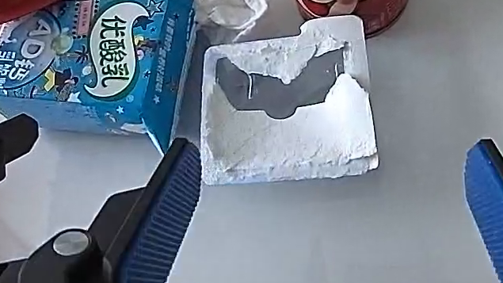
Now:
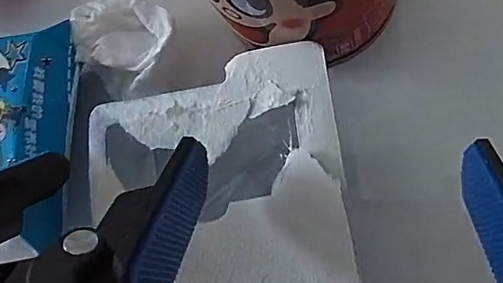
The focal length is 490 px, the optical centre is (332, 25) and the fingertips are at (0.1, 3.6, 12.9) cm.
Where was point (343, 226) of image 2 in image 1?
[369, 118]
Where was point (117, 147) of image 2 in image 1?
[224, 72]
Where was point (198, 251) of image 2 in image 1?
[274, 136]
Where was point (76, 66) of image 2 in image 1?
[193, 23]
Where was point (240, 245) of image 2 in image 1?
[302, 131]
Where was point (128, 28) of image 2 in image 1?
[234, 5]
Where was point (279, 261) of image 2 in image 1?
[326, 140]
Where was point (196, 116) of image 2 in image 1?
[281, 54]
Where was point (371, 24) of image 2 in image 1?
[392, 11]
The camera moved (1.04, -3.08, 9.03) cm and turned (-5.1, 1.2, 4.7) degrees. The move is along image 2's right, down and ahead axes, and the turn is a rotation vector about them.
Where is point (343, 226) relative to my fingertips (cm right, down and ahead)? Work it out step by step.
Same point in image 1: (369, 118)
Lens distortion: large, but it mostly cancels out here
Corrected for the turn = (369, 118) rotated by (5.1, -1.2, -4.7) degrees = (364, 71)
Shift in y = 71 - 226 = -155 px
Pixels from centre = 71 - 25 = 46 px
Depth = (focal length * move down - pixels from centre * move ahead) / shift = (490 * (-3.08) - 46 * 9.03) / (-155) = (-1509.2 - 415.38) / (-155) = -1924.58 / (-155) = 12.4 cm
Right of the camera: about 0.3 cm
Down from the camera: about 5.4 cm
From the fingertips = (right, down, depth) - fingertips = (0.3, 5.4, 12.4) - (0.1, 3.6, 12.9) = (0.2, 1.8, -0.5) cm
Between the fingers? maybe
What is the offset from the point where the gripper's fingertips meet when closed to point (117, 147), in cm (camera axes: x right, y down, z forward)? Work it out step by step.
Same point in image 1: (224, 72)
Lens distortion: too large to triangulate
Depth: about 13.4 cm
Right of the camera: about -6.5 cm
Down from the camera: about 3.7 cm
From the fingertips = (right, down, depth) - fingertips = (-6.5, 3.7, 13.4) - (0.1, 3.6, 12.9) = (-6.6, 0.1, 0.5) cm
Between the fingers? no
